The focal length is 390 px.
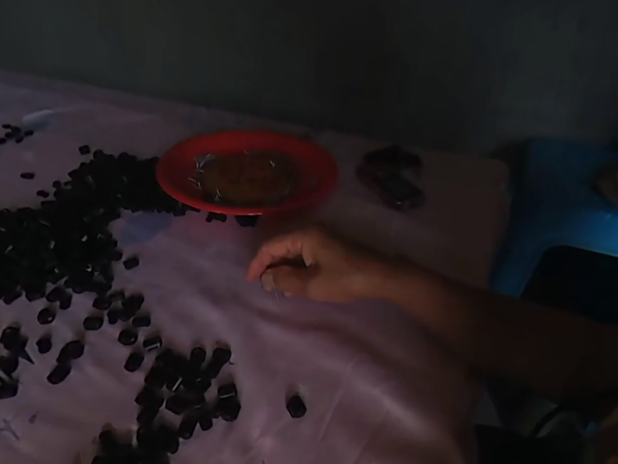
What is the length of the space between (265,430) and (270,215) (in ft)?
0.89

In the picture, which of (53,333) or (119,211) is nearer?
(53,333)

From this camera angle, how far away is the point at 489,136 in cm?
91.6

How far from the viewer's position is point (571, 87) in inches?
35.00

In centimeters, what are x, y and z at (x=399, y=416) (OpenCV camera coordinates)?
(7.2, 14.6, 30.3)

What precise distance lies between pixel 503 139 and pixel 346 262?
78.2 centimetres

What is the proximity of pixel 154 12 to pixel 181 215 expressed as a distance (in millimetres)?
527

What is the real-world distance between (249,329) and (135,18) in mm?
807

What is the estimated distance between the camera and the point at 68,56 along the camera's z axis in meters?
1.13

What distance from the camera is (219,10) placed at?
65.8 cm

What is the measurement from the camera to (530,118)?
913mm

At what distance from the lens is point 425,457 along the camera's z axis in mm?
280

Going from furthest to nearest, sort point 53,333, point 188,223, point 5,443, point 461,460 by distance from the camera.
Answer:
1. point 188,223
2. point 53,333
3. point 5,443
4. point 461,460

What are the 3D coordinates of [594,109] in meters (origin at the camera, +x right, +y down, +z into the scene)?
(0.733, -0.315, 0.947)

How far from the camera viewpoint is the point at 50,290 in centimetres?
43.2

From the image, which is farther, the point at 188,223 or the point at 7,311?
the point at 188,223

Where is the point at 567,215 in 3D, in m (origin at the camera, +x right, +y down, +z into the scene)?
(0.423, -0.027, 0.604)

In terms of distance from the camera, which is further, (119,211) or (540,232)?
(540,232)

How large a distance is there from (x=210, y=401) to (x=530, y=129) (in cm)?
97.4

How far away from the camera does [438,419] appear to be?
0.983ft

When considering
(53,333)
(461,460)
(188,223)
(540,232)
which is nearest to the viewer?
(461,460)

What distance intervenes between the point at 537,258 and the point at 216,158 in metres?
0.56

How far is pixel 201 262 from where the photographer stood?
18.25 inches
